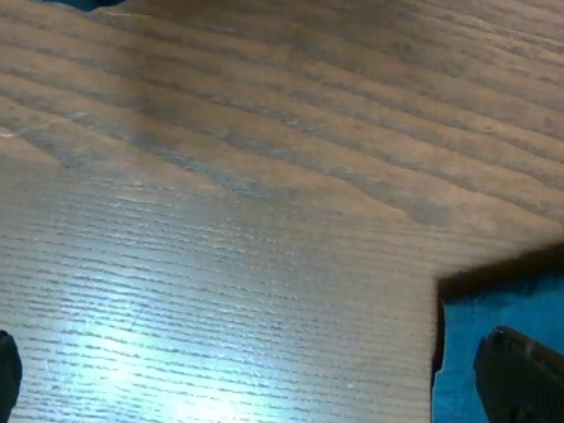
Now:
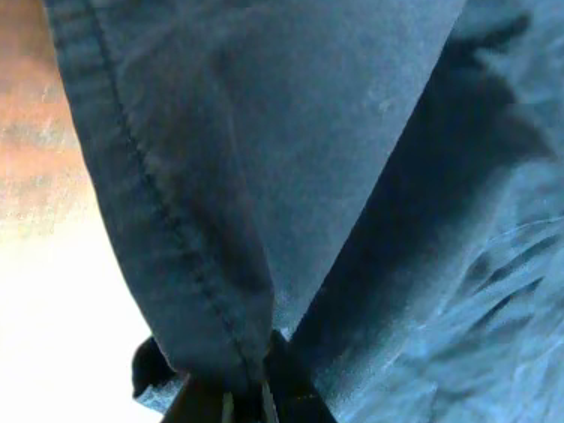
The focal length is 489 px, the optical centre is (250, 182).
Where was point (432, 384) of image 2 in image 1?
out of view
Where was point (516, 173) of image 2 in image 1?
out of view
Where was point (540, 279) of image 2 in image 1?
out of view
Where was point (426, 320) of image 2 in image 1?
out of view
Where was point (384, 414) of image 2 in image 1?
out of view
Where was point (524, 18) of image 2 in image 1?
out of view
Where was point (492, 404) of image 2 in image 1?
out of view
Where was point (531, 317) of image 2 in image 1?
out of view
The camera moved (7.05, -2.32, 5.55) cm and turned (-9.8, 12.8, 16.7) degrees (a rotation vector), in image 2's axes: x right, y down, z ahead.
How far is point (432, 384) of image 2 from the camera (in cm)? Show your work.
Match in image 1: out of view, so can't triangulate
Depth by eye ~ 25.7 cm
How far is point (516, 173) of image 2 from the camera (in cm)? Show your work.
Match in image 1: out of view, so can't triangulate
Depth by eye ~ 24.1 cm
